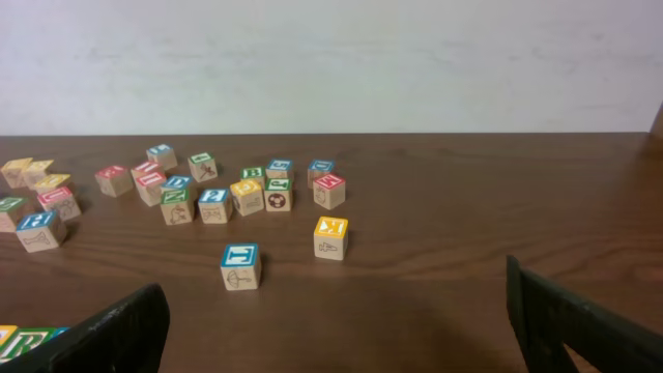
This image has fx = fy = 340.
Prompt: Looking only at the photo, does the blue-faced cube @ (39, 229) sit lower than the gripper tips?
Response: No.

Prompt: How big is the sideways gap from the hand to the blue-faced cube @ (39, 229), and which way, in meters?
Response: 0.302 m left.

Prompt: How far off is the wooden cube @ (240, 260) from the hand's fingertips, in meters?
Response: About 0.223 m.

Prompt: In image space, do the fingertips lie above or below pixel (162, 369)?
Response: Above.

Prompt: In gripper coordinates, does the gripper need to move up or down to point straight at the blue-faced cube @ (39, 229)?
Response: Down.

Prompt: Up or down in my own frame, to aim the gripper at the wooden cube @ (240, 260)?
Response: Down.

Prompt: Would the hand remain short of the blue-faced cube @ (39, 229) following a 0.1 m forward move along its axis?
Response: Yes.

